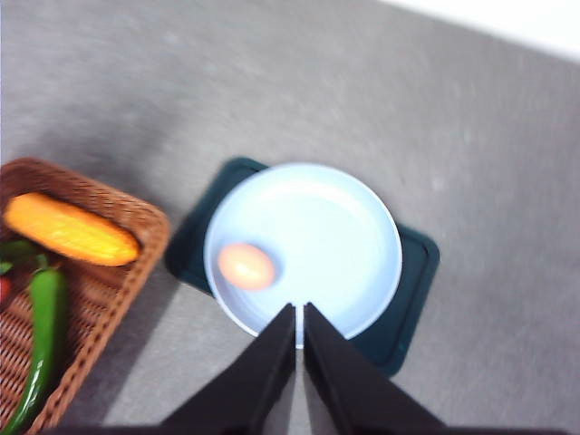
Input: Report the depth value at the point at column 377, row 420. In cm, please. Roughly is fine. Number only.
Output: 7
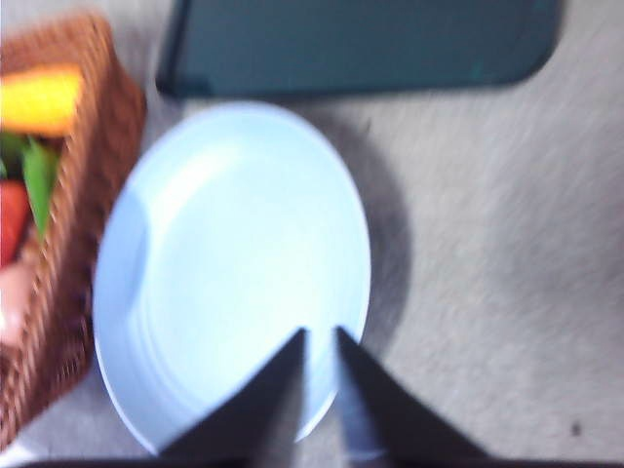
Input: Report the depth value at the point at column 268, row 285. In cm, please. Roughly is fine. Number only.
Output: 25
